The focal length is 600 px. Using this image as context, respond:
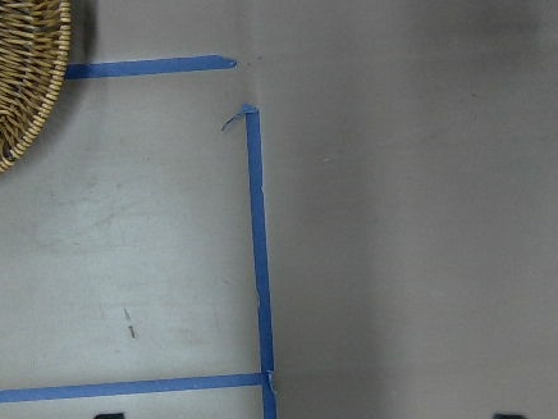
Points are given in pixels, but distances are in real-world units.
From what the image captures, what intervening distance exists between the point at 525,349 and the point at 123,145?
341mm

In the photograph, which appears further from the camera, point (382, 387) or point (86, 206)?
point (382, 387)

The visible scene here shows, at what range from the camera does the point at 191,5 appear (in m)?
0.418

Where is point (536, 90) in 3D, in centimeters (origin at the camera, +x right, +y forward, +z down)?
(18.4, 43.9, -8.5)

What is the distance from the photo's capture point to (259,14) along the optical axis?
42.2 centimetres

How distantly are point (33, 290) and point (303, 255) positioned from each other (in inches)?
8.02

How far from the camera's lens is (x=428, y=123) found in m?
0.439

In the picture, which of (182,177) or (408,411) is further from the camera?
(408,411)

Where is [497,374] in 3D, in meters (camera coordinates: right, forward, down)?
(0.170, 0.468, 0.129)

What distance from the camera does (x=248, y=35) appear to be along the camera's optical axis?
42.3cm

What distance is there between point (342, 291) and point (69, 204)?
21.2 centimetres

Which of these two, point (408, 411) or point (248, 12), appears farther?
point (408, 411)

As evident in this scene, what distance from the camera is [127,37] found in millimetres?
419

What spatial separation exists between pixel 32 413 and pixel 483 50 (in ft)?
1.414

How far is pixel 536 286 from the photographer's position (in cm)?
46.0

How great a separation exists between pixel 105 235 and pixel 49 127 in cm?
8.6

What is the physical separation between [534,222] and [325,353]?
0.603 ft

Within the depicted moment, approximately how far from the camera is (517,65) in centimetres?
43.6

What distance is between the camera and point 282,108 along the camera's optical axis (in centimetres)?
43.1

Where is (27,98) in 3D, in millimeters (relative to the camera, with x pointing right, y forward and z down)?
(-172, 406, -76)

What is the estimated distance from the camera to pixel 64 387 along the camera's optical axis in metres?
0.450
